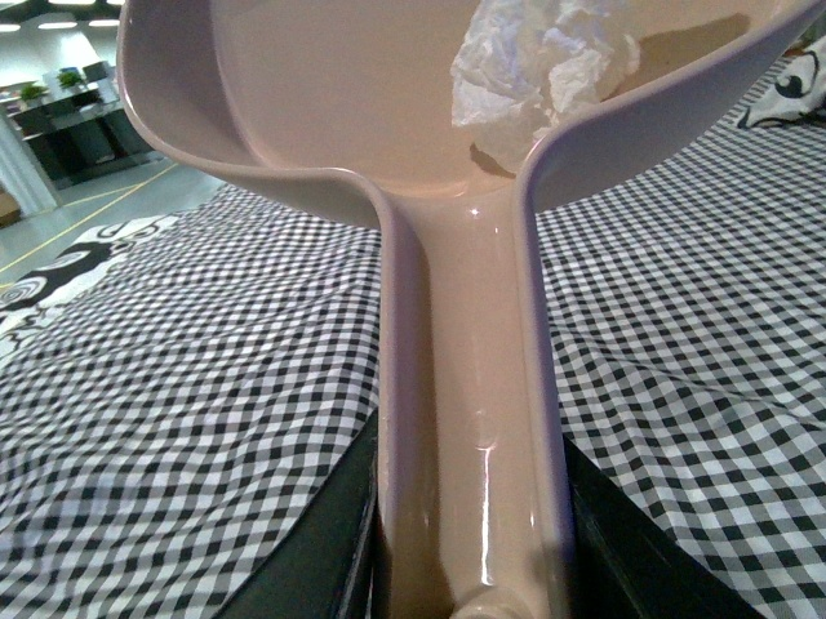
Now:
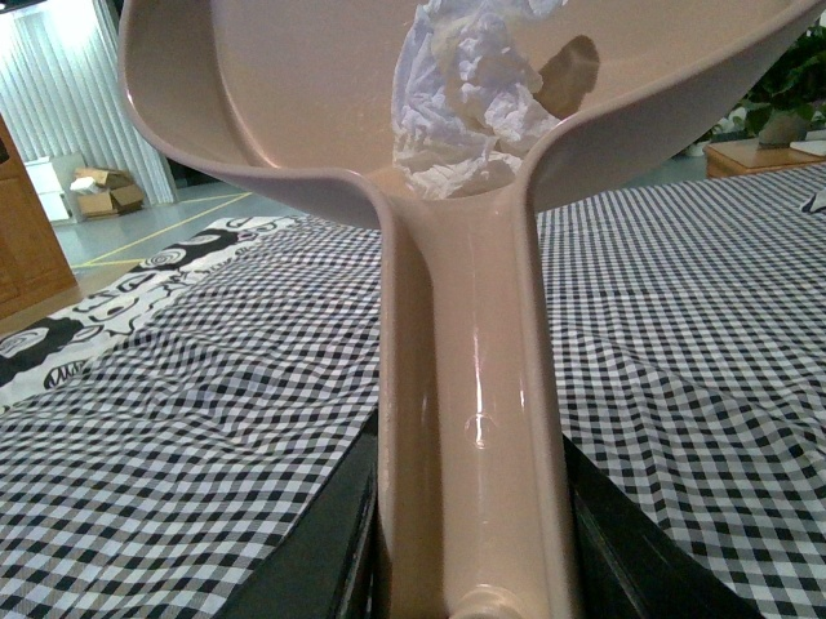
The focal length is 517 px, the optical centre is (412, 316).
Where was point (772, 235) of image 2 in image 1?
[716, 160]
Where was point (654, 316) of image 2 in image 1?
[614, 284]
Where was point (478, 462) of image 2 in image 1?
moved
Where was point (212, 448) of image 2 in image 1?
out of view
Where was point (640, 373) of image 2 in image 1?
[617, 373]
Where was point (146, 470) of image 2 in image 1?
out of view
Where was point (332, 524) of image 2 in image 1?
on the gripper
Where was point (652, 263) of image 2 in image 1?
[595, 214]
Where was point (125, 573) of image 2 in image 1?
out of view
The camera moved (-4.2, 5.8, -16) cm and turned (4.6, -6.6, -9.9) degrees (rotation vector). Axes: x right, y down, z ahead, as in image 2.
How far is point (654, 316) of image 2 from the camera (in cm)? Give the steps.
Match in image 1: (614, 284)
Lens distortion: small
Without the rotation = (614, 284) rotated by (-4.6, 6.6, 9.9) degrees = (685, 367)
Shift in y = 367 − 316 = 51 px
Pixels from centre = 367 − 316 = 51 px
Depth = (focal length × move down − pixels from centre × move ahead) ÷ shift = (517 × 5.8 − 51 × (-16)) ÷ 51 = (2998.6 − (-816)) ÷ 51 = 3814.6 ÷ 51 = 74.8 cm
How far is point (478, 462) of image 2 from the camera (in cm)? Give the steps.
Match in image 1: it moved, so can't triangulate
Depth by eye ≈ 8.7 cm
